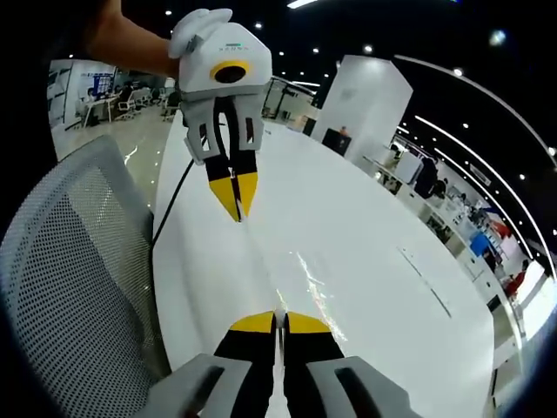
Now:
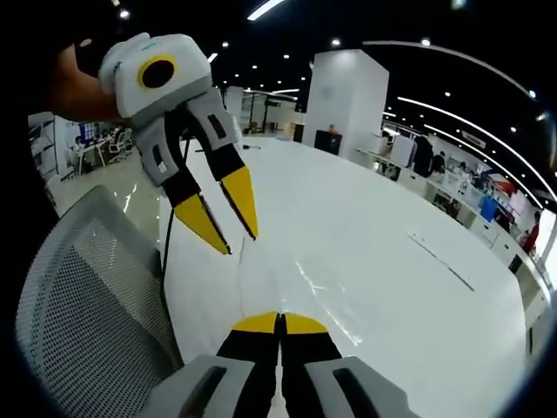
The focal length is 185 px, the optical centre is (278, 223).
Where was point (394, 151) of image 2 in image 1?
[399, 166]
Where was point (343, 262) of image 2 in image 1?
[334, 262]
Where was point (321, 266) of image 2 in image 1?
[313, 262]
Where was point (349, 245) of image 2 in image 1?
[342, 247]
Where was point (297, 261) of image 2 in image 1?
[290, 252]
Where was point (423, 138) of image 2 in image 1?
[430, 161]
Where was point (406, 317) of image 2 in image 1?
[385, 328]
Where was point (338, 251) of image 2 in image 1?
[331, 250]
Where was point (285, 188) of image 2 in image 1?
[289, 178]
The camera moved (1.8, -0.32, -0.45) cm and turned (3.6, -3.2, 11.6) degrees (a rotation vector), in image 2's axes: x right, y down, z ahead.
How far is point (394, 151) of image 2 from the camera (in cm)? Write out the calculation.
Match in image 1: (399, 166)
Lens distortion: too large to triangulate
Depth by eye ≈ 187.9 cm
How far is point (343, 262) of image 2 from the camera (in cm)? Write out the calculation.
Match in image 1: (334, 262)
Lens distortion: small
With the camera's turn undone = (334, 262) rotated by (-3.6, 3.2, -11.6) degrees = (354, 262)
Disparity in x = 354 − 343 = 11 px
Pixels from centre = 354 − 278 = 76 px
Depth = (focal length × move right − pixels from centre × move ahead) ÷ disparity = (185 × 1.8 − 76 × (-0.45)) ÷ 11 = (333 − (-34.2)) ÷ 11 = 367.2 ÷ 11 = 33.4 cm
